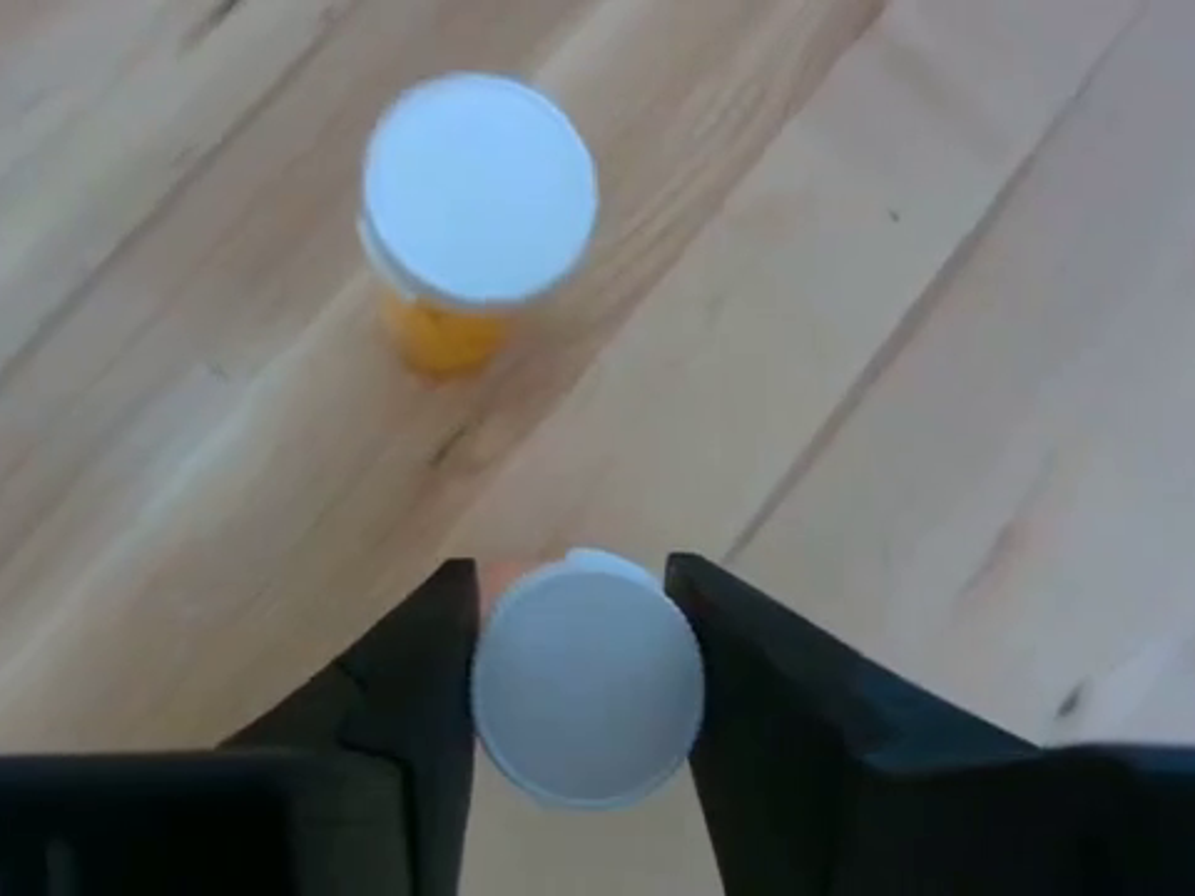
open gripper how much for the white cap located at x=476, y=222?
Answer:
2.5 cm
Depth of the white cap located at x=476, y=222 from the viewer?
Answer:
8.6 cm
